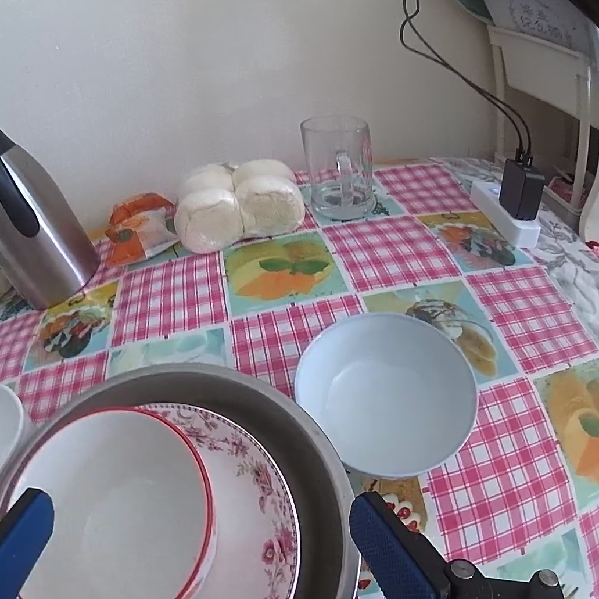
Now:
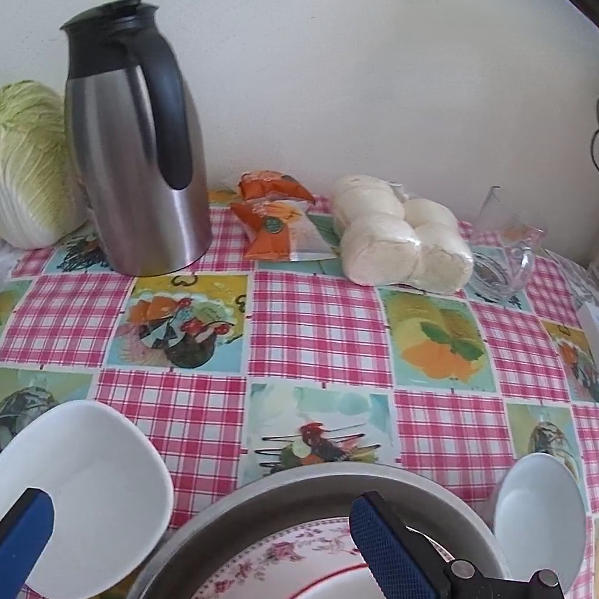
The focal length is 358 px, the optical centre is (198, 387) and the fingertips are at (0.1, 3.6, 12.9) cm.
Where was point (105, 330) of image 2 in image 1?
[23, 350]
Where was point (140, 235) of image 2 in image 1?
[41, 277]
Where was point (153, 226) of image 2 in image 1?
[48, 269]
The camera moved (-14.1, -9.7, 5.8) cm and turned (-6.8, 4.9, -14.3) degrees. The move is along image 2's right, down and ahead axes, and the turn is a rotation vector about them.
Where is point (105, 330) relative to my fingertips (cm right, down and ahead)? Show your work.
Same point in image 1: (23, 350)
Lens distortion: too large to triangulate
Estimated depth ~ 32.0 cm
Right of the camera ~ -8.6 cm
Down from the camera ~ -5.3 cm
From the fingertips = (right, down, depth) - fingertips = (-8.6, -5.3, 32.0) - (0.1, 3.6, 12.9) = (-8.7, -8.9, 19.1) cm
Would the fingertips close on that exact spot? no
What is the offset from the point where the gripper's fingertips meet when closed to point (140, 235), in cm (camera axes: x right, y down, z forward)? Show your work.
Same point in image 1: (41, 277)
Lens distortion: too large to triangulate
Estimated depth ~ 31.9 cm
Right of the camera ~ -5.6 cm
Down from the camera ~ -14.6 cm
From the fingertips = (right, down, depth) - fingertips = (-5.6, -14.6, 31.9) - (0.1, 3.6, 12.9) = (-5.7, -18.2, 19.0) cm
Would the fingertips close on that exact spot? no
